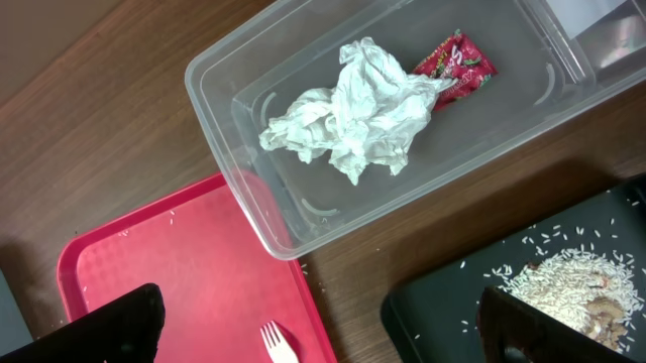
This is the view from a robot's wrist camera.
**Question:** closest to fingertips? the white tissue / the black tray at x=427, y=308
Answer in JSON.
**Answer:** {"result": "white tissue"}

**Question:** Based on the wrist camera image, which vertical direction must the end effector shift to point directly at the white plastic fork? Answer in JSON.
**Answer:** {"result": "down"}

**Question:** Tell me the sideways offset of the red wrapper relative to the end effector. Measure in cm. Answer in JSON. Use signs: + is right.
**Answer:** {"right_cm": 12.9}

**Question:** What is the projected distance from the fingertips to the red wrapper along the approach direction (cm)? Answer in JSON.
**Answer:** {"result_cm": 25.5}

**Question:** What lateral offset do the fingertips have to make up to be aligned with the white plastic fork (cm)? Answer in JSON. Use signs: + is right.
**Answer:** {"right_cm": -4.5}

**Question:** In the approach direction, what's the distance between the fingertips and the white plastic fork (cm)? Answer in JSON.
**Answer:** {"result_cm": 17.4}

